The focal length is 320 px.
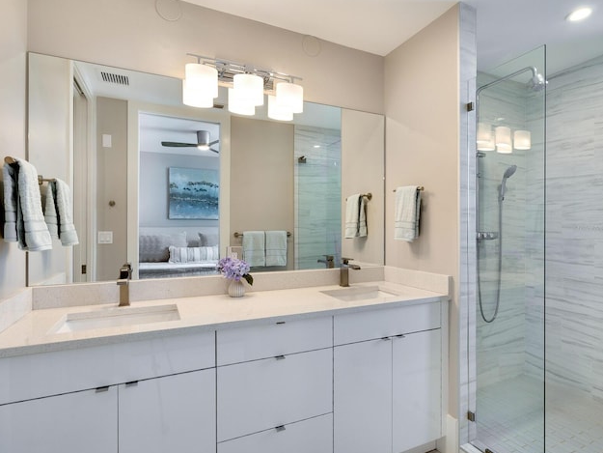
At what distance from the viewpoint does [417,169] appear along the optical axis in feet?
6.85

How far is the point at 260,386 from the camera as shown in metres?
1.39

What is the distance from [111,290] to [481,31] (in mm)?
2690

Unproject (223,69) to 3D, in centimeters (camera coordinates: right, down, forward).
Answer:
(-46, -92, 187)

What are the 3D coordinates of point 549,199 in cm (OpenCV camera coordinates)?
(183, -20, 236)

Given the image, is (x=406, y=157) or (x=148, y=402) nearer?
(x=148, y=402)

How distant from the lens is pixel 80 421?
3.68 feet

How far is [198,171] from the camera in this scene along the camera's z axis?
1960mm

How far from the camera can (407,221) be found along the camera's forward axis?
2034 mm

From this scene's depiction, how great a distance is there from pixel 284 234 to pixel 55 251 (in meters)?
1.21

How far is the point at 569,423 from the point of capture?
6.82ft

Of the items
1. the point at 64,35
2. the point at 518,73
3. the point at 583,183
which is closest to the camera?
the point at 64,35

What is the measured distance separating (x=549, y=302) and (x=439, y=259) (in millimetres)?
1354

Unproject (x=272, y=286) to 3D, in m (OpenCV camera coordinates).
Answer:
(-0.18, 0.38, 2.02)

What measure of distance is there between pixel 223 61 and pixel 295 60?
19.6 inches

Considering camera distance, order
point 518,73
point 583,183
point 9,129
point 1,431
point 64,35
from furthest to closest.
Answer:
point 583,183, point 518,73, point 64,35, point 9,129, point 1,431

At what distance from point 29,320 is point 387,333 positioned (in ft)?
5.39

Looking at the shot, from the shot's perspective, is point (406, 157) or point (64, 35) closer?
point (64, 35)

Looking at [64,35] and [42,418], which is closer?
[42,418]

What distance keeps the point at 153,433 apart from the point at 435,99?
221 centimetres

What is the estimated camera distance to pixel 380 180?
2.38 meters

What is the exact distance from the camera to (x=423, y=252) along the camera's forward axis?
2.05 metres

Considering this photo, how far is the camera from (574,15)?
1900 mm
